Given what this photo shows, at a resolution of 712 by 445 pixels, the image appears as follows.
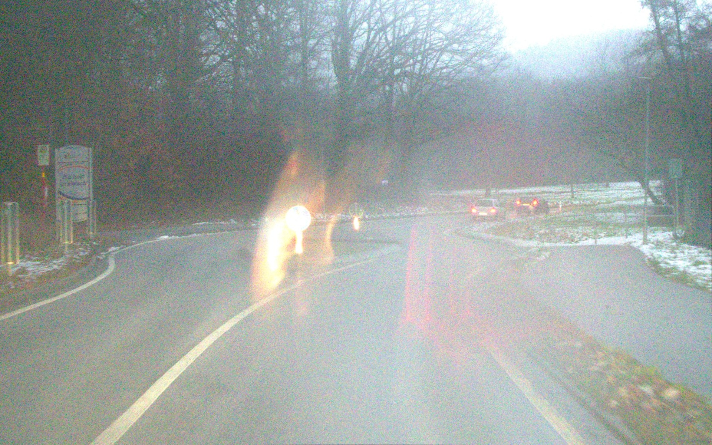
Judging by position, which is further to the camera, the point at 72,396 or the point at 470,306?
the point at 470,306

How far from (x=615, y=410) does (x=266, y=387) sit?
2.76 m

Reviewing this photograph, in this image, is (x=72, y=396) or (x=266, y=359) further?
(x=266, y=359)

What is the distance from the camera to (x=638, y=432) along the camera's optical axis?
814 cm

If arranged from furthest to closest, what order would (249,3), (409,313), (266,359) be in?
(249,3) > (409,313) > (266,359)

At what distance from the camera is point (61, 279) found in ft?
69.1

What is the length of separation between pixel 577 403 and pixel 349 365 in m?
2.82

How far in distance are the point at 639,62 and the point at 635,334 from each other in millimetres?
60826

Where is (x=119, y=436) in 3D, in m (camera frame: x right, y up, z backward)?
(-1.53, -1.42, -8.30)

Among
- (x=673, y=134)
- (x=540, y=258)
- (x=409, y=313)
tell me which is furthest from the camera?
(x=673, y=134)

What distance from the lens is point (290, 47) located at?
3957 centimetres

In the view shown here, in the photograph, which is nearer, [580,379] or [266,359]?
[580,379]

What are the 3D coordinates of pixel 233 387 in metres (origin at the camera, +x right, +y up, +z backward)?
(-1.00, -1.40, -10.60)

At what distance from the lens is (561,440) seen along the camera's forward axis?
8.23 meters

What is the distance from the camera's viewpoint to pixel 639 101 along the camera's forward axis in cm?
5970

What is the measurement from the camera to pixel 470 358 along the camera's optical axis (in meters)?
12.2

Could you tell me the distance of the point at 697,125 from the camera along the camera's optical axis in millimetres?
58407

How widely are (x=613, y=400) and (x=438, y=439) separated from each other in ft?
5.13

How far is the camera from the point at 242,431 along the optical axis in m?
8.40

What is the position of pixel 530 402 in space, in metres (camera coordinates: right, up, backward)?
(1.32, -1.36, -9.48)

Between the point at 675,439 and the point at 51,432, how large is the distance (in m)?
3.94

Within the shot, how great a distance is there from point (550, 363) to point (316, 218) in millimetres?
18626

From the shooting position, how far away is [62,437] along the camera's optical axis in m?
8.28
